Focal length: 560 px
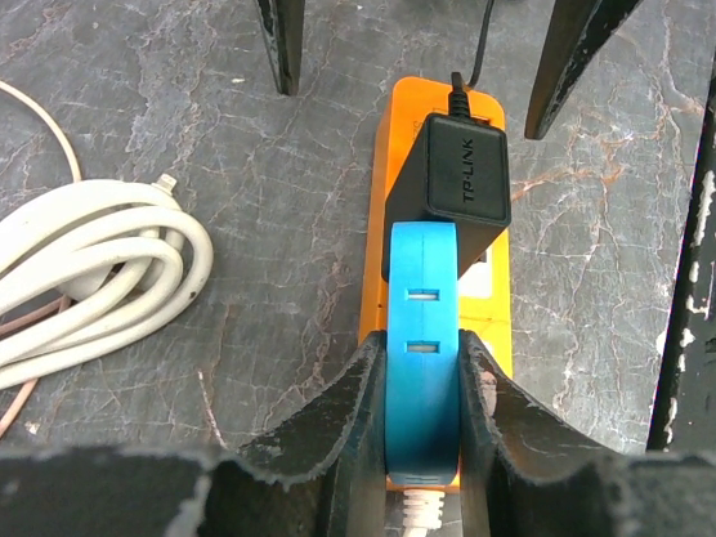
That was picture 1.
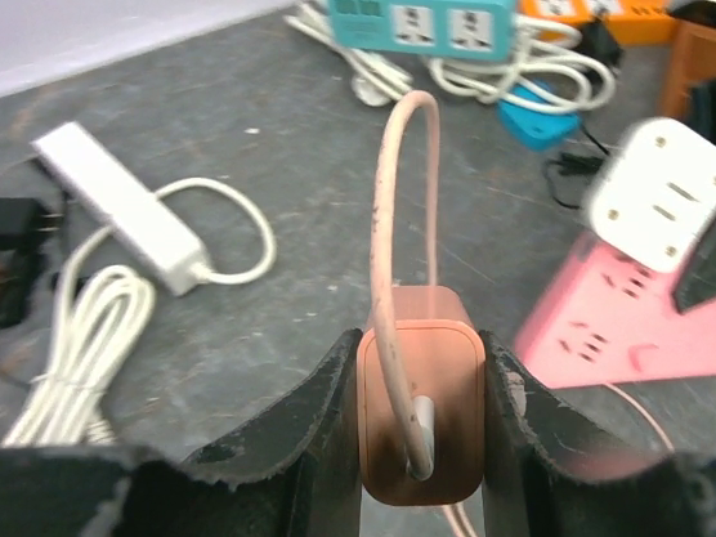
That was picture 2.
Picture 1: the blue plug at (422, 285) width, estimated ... 0.6 inches
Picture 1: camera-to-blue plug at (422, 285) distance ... 5.3 inches
